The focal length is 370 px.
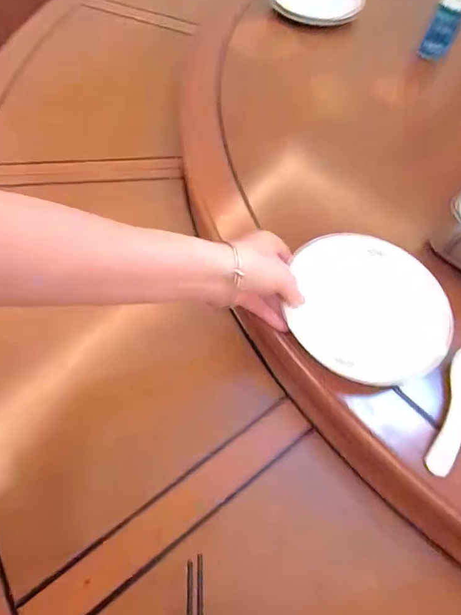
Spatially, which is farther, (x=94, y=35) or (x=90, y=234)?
(x=94, y=35)

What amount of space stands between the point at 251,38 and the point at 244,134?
153mm

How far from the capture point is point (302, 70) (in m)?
0.625

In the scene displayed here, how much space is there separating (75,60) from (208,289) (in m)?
0.796

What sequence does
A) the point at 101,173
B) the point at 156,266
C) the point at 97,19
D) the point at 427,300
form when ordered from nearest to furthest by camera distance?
the point at 156,266 → the point at 427,300 → the point at 101,173 → the point at 97,19

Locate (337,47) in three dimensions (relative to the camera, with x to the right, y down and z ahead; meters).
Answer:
(0.181, -0.442, 0.635)

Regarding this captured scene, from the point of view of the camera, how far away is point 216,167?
28.94 inches

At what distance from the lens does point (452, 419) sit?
0.368 m

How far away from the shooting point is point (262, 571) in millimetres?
452

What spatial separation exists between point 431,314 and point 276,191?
482mm

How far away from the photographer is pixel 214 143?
2.265 ft

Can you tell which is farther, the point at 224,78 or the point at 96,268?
the point at 224,78

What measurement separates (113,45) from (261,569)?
0.999 m

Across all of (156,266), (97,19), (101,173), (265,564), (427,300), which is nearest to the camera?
(156,266)

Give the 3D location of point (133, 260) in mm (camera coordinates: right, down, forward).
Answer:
(-77, -38, 294)

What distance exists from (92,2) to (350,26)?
0.538 meters

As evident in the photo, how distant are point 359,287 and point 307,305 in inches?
2.55

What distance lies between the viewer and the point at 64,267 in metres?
0.275

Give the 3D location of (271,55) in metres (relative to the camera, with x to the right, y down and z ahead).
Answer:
(0.070, -0.434, 0.638)

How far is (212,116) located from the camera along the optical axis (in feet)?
2.135

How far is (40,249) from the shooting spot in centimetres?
26.2

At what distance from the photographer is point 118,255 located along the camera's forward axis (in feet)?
0.947
